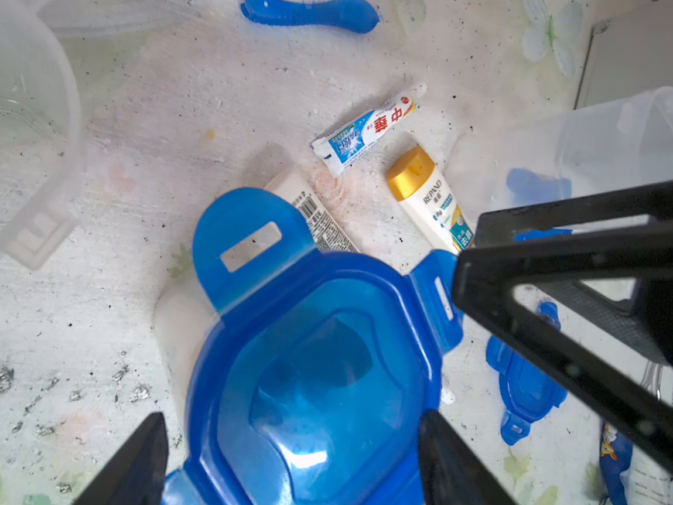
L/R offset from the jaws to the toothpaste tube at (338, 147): Right by 2.9 centimetres
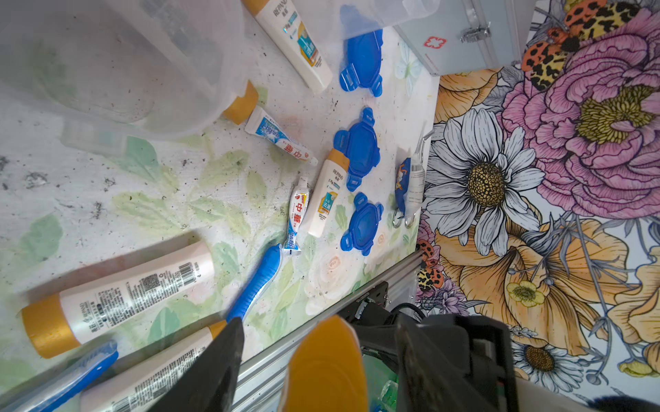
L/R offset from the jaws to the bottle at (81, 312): Left by 17.0 centimetres
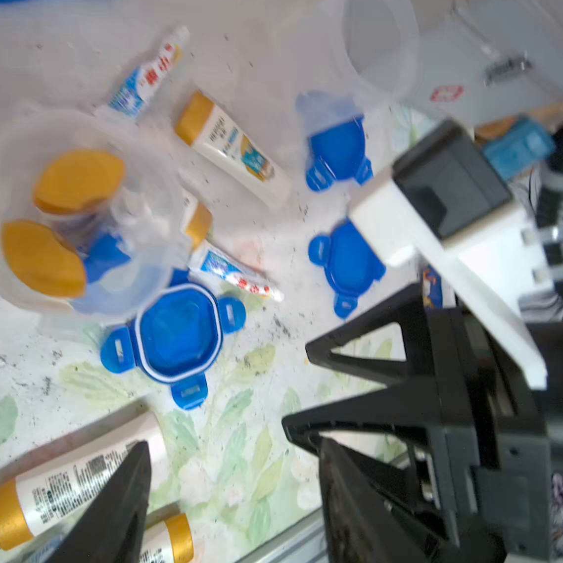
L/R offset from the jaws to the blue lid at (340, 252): Right by 11.6 centimetres
